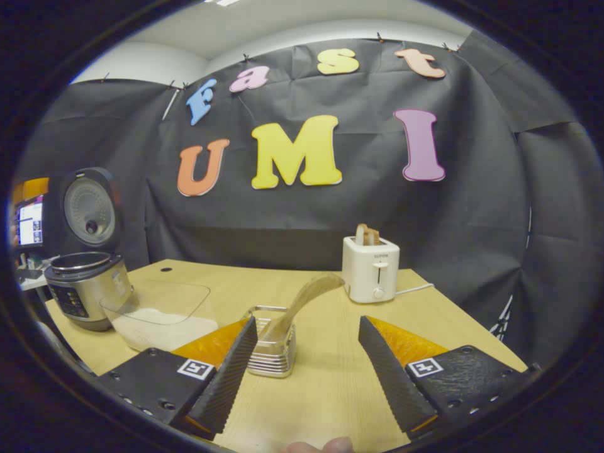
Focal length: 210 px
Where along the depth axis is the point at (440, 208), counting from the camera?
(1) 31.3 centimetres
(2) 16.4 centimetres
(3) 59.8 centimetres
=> 3
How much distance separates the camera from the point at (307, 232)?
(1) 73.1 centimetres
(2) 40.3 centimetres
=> 1
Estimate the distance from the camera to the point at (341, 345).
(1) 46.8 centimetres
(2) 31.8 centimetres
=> 2
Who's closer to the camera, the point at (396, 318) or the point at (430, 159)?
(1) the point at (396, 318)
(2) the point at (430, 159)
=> 1
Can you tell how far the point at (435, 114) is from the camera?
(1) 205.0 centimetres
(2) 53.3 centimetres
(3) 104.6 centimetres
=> 2
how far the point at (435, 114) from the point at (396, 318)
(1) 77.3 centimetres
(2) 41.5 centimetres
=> 1
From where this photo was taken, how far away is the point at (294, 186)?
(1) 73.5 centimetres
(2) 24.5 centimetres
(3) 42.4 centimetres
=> 1
